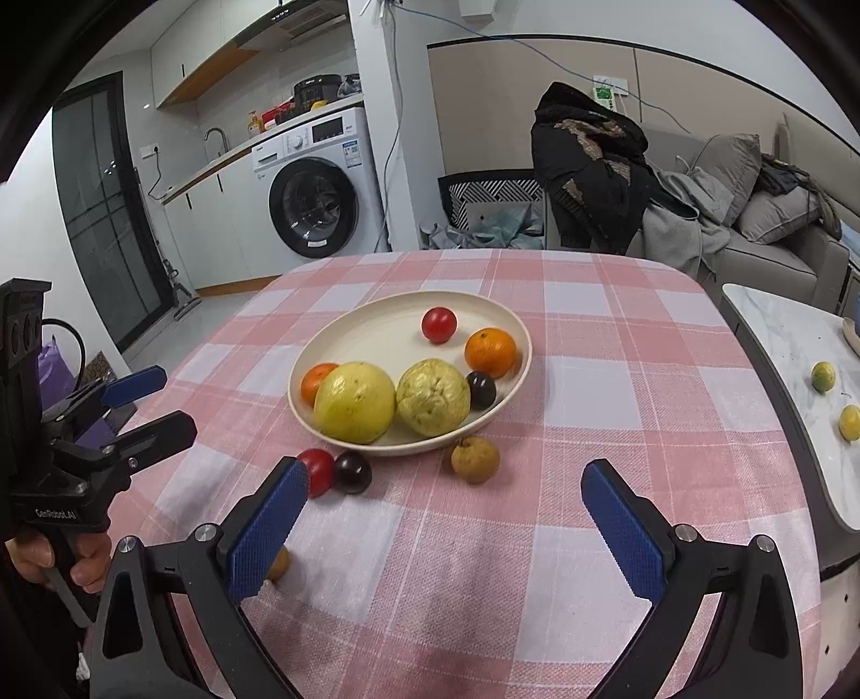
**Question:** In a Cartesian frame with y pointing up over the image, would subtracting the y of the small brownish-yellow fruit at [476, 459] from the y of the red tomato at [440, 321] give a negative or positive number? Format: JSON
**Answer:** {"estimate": "positive"}

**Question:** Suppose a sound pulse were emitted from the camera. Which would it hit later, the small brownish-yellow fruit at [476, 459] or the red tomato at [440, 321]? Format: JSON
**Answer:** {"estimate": "the red tomato"}

